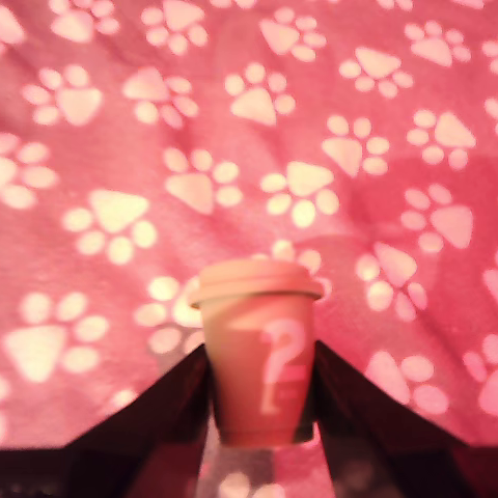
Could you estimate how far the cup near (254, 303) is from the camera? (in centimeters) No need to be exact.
~11 cm
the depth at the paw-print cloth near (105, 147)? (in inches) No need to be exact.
~8 in
